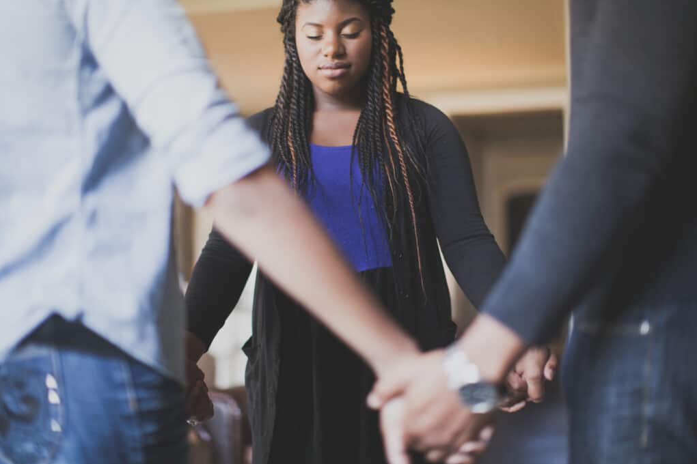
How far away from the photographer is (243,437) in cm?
344

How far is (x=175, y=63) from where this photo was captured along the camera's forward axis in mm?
726

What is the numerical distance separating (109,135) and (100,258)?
0.11 metres

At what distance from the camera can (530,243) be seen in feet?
2.66

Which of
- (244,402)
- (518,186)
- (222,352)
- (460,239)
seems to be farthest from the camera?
(518,186)

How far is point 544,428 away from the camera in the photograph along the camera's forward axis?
18.8ft

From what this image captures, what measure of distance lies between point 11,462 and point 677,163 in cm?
69

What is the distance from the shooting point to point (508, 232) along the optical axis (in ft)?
38.9

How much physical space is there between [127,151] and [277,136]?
0.77 m

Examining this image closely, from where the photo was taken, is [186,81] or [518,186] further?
[518,186]

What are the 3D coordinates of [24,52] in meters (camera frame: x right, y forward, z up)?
(-0.29, 0.73, 0.16)

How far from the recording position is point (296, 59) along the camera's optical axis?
159 centimetres

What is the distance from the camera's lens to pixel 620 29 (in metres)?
0.78

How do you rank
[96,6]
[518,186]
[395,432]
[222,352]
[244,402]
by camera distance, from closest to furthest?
[96,6], [395,432], [244,402], [222,352], [518,186]

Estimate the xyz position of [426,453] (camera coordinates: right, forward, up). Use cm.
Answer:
(9, 95, -26)

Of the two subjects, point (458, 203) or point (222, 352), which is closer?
point (458, 203)

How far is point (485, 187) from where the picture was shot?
1151 centimetres

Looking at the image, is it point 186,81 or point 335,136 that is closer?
point 186,81

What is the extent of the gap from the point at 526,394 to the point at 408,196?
0.39 m

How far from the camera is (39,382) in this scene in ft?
2.43

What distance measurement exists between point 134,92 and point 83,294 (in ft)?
0.61

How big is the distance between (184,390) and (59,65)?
0.33 m

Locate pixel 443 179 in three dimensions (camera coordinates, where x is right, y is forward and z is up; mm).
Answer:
(167, 1453, 93)
